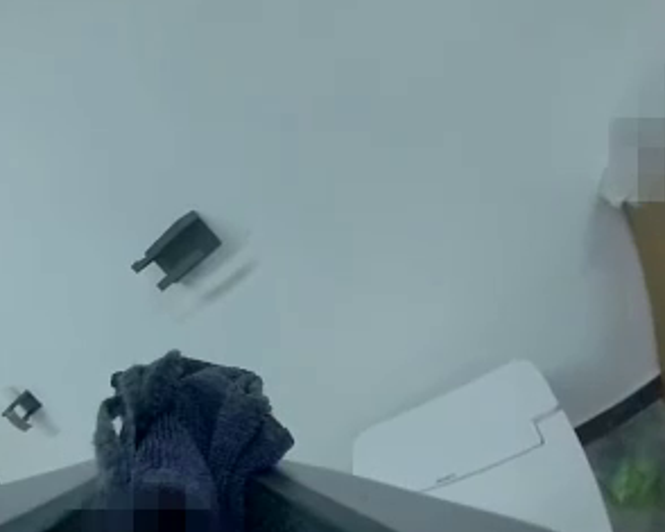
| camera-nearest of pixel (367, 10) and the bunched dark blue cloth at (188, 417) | bunched dark blue cloth at (188, 417) |
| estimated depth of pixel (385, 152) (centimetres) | 66.8 |
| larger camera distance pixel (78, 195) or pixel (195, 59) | pixel (78, 195) |
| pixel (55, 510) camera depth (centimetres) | 4.5 |
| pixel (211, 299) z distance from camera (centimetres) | 78.5 |
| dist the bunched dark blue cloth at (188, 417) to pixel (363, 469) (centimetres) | 71.4 |
